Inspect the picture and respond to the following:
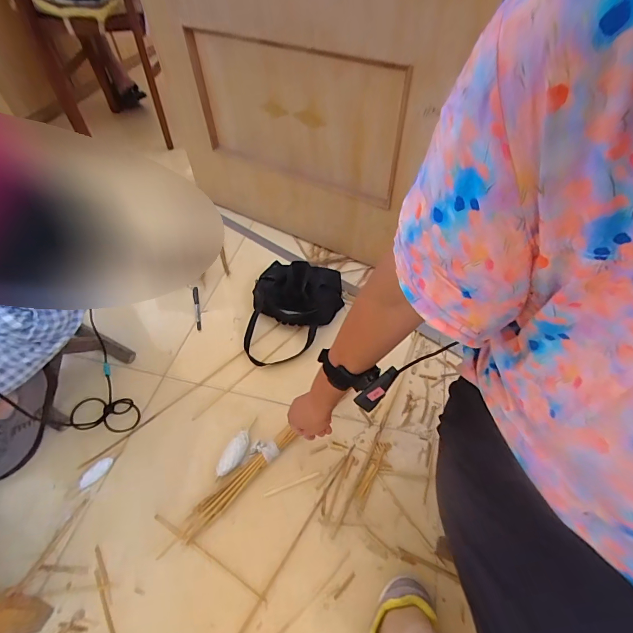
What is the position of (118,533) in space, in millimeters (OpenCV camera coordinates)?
(-328, 358, 613)

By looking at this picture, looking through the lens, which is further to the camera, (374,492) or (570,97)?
(374,492)

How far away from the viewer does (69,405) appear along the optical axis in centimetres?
74.8

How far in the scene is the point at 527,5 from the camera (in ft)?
0.53

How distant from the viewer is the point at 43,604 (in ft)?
1.81

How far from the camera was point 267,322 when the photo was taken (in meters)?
0.86

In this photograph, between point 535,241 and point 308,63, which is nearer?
point 535,241

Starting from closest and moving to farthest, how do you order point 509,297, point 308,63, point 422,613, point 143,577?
point 509,297
point 422,613
point 143,577
point 308,63

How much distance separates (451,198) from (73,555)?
2.476 ft

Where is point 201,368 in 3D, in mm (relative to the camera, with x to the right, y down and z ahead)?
(-249, 114, 806)

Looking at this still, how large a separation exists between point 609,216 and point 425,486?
59.3 centimetres

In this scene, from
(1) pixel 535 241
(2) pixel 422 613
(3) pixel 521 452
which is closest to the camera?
(1) pixel 535 241

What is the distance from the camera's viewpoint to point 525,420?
31.3 centimetres

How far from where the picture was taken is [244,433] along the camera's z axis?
0.70 meters

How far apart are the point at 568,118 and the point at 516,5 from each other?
0.06 m

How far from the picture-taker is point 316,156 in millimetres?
852

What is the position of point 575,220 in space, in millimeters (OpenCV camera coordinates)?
(130, -48, 185)

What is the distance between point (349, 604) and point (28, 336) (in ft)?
1.99

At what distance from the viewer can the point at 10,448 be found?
0.66m

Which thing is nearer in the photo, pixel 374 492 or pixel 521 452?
pixel 521 452

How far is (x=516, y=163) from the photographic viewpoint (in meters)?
0.18

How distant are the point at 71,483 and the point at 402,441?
0.60 m
